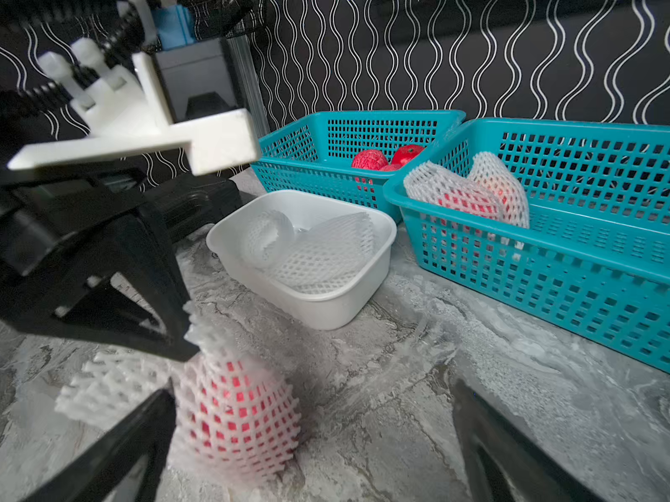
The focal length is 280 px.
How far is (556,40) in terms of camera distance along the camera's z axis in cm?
40.3

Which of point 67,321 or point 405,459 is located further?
point 405,459

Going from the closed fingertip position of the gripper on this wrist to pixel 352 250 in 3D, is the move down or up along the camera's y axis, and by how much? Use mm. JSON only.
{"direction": "up", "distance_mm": 49}

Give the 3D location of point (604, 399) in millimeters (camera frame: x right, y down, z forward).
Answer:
(208, 108, 235)

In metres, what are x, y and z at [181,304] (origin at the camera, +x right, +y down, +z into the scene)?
(-0.089, 0.029, 0.158)

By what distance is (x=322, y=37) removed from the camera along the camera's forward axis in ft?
1.952

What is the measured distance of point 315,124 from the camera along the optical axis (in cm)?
65.2

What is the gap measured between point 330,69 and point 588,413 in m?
0.664

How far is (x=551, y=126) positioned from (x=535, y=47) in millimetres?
131

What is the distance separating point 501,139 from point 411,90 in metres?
0.210

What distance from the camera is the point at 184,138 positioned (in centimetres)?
12.3

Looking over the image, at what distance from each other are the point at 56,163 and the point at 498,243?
301 mm

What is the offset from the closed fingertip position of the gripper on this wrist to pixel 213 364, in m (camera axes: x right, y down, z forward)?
(-0.062, 0.010, 0.058)

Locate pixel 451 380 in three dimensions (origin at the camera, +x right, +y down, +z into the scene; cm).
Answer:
(10.2, 10.7, 25.9)

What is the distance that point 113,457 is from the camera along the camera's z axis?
6.3cm

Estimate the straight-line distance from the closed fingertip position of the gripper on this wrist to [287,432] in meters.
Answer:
0.114

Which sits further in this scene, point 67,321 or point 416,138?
point 416,138

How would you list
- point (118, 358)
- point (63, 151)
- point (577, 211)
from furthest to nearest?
1. point (577, 211)
2. point (118, 358)
3. point (63, 151)

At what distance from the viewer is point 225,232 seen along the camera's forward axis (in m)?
0.398

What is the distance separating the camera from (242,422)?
0.526 ft

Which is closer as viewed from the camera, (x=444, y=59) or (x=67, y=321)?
(x=67, y=321)

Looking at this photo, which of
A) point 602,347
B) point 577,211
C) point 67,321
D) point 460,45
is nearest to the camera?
point 67,321

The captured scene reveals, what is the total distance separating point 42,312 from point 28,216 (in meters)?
0.045

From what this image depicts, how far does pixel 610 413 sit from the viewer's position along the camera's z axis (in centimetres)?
22.8

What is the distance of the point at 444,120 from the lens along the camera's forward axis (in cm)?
50.1

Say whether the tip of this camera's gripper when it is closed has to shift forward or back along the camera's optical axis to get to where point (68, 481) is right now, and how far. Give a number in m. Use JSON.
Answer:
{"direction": "back", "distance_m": 0.040}

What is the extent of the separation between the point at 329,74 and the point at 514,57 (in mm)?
359
